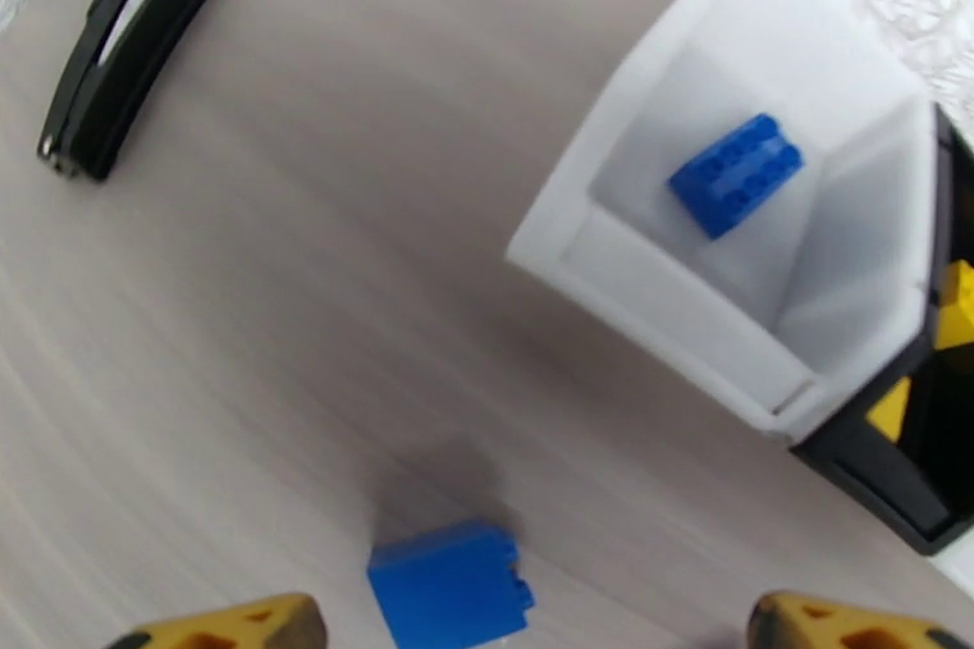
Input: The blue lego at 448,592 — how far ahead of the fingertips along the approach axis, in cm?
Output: 3.7 cm
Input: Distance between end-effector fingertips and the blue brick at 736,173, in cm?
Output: 18.4 cm
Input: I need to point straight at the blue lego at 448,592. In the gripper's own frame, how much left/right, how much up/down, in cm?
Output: 2.4 cm to the left / 3.4 cm down
